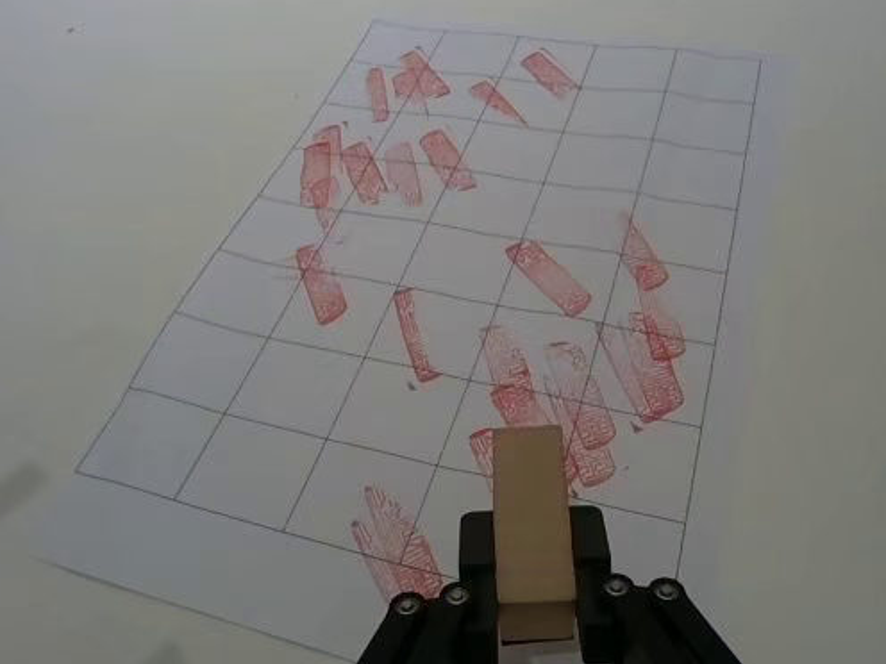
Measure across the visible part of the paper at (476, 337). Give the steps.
Physical size ≈ 20.1 cm
Edge pixels: (204, 266), (707, 397)
Size in the image = √((707 − 204)² + (397 − 266)²) = 520 px
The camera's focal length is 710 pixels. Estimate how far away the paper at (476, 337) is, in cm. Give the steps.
Distance from the camera = focal length × physical size ÷ size in the image = 710 × 20.1 ÷ 520 = 27.4 cm
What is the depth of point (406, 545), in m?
0.214
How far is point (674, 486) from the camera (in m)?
0.218
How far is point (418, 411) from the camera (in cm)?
23.9
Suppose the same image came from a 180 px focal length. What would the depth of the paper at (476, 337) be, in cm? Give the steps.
Distance from the camera = focal length × physical size ÷ size in the image = 180 × 20.1 ÷ 520 = 7.0 cm
